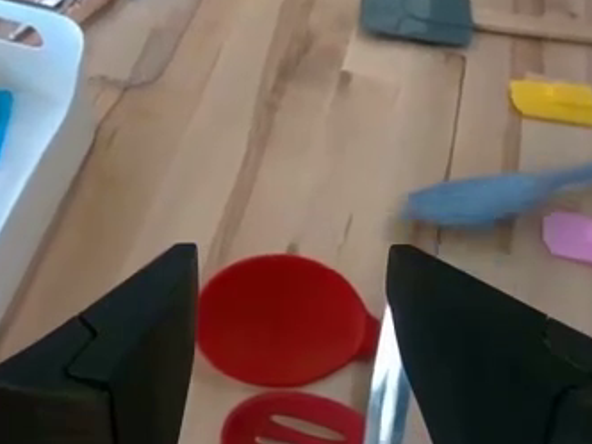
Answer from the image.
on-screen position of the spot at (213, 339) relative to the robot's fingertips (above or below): below
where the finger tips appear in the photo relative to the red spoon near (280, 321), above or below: above
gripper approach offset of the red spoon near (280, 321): 153 mm
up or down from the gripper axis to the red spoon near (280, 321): down
